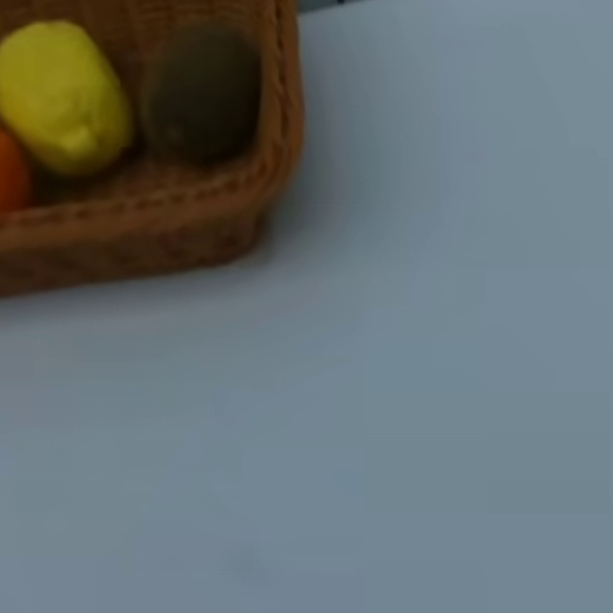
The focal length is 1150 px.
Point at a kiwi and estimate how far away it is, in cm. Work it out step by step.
Pixel: (201, 94)
Endpoints: (194, 161), (208, 23)
Span in the image = √((208 - 194)² + (161 - 23)²) = 139 px
Actual span ≈ 6.6 cm
Distance from the camera = focal length · actual span / span in the image = 1150 · 6.6 / 139 = 54.6 cm
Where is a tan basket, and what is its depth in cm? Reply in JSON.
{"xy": [155, 216], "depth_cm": 47.5}
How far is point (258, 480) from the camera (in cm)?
47.2
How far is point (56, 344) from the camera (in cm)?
52.8
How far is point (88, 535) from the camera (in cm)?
46.8
